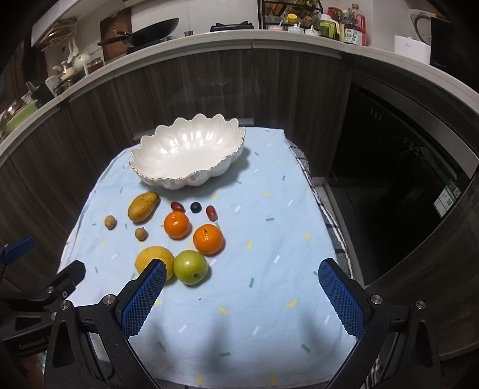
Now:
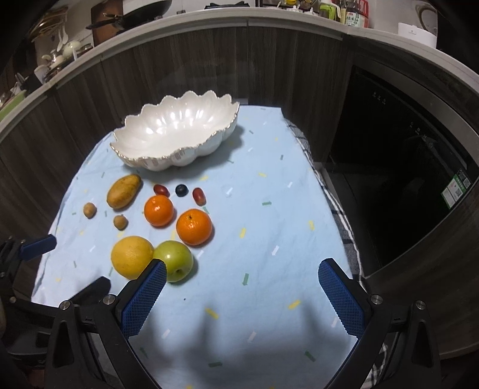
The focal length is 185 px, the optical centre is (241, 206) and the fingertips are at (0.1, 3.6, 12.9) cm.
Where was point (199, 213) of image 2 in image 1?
[213, 228]
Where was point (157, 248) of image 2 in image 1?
[178, 256]
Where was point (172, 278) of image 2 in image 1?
[190, 281]
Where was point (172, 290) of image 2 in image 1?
[189, 291]
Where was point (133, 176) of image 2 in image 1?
[152, 193]
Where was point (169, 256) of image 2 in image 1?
[188, 262]
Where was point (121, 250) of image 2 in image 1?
[145, 258]
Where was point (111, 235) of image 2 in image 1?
[133, 245]
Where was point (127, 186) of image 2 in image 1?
[147, 202]
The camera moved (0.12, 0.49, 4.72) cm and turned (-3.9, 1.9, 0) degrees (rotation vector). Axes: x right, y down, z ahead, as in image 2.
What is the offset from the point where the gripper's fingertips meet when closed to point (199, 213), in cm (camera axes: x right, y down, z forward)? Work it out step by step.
Same point in image 1: (213, 228)
Lens distortion: small
With the camera's turn undone = (213, 228) rotated by (3.9, -1.9, 0) degrees = (207, 215)
Shift in x = 207 - 199 = 8 px, too small to triangulate
Depth ≈ 22.9 cm
Right of the camera ≈ -5.3 cm
Down from the camera ≈ 1.0 cm
From the fingertips = (right, down, depth) - fingertips = (-5.3, 1.0, 22.9) - (0.1, 3.6, 12.9) = (-5.4, -2.6, 10.0) cm
Between the fingers? no
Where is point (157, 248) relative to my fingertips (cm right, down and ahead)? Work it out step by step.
Same point in image 1: (178, 256)
Lens distortion: too large to triangulate
Depth ≈ 19.2 cm
Right of the camera ≈ -9.6 cm
Down from the camera ≈ 4.9 cm
From the fingertips = (right, down, depth) - fingertips = (-9.6, 4.9, 19.2) - (0.1, 3.6, 12.9) = (-9.7, 1.3, 6.3) cm
Between the fingers? no
